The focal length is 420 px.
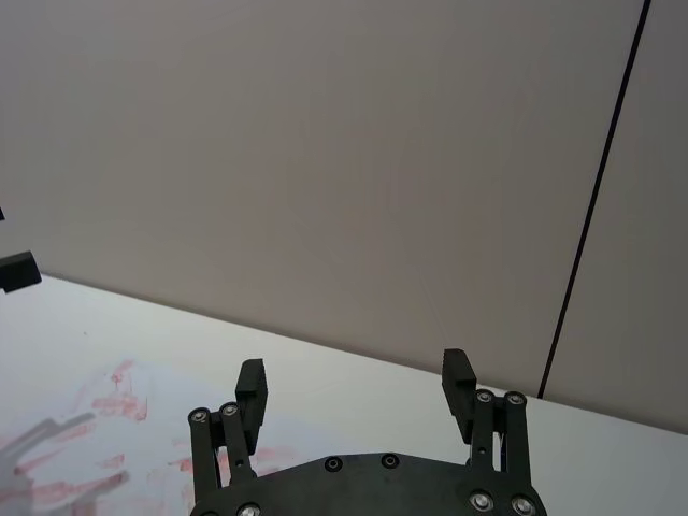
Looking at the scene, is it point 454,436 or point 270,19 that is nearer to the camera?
point 454,436

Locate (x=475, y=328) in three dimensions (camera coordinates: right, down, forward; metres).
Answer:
(0.143, 0.078, 0.468)

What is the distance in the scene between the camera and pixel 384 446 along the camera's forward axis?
0.373 metres

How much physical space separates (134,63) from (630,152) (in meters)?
0.543

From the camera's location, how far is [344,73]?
0.434m

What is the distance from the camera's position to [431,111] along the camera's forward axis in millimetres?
419

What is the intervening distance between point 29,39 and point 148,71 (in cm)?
18.3

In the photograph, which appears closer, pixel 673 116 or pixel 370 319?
pixel 673 116

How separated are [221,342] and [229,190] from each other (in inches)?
7.21

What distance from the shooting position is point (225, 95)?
47.9 cm

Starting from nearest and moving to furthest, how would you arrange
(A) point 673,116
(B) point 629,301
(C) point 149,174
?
(A) point 673,116 → (B) point 629,301 → (C) point 149,174

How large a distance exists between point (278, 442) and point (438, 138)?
1.069ft

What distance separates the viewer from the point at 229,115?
0.484 meters

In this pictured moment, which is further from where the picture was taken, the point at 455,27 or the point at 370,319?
the point at 370,319

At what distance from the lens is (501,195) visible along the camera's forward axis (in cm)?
42.2

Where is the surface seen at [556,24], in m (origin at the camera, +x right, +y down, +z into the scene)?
(0.185, -0.207, 0.369)

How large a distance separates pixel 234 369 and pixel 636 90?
0.471 metres

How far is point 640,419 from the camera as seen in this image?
44.1cm

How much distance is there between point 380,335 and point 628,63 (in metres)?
0.362

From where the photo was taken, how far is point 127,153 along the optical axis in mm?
540

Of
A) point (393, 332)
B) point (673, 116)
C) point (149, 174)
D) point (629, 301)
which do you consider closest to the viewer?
point (673, 116)

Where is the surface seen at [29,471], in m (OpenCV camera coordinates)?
(-0.251, 0.169, 0.332)

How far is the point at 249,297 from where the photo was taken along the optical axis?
546 mm
